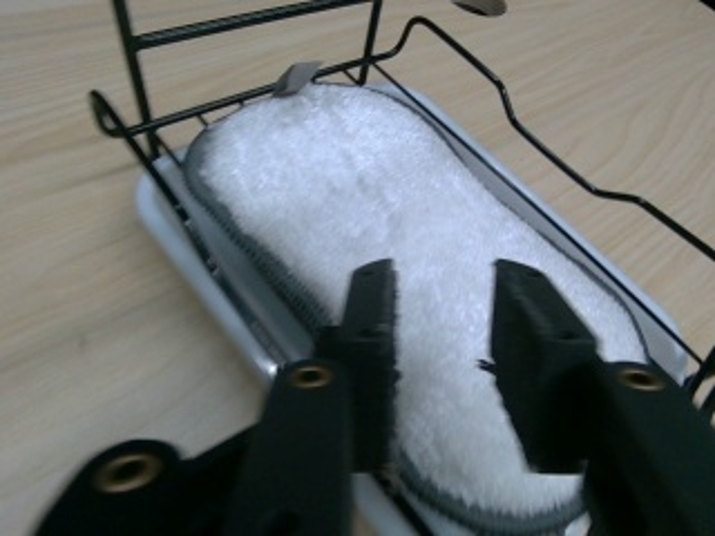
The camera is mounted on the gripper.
I need to know: is the shallow pale tray at (x=188, y=257) nearer the camera than pixel (x=566, y=387) is? Yes or no? no
Tell me the distance from the viewpoint to pixel (x=65, y=222). about 0.192 metres
Next: pixel (x=14, y=170) or pixel (x=23, y=358), which is closer to the camera? pixel (x=23, y=358)
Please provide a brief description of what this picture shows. A black gripper is positioned over a fuzzy white pad with a dark grey edge, which rests in a black wire rack with a pale tray on a light wooden surface.
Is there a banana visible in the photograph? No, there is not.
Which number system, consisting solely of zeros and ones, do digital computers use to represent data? The binary system.
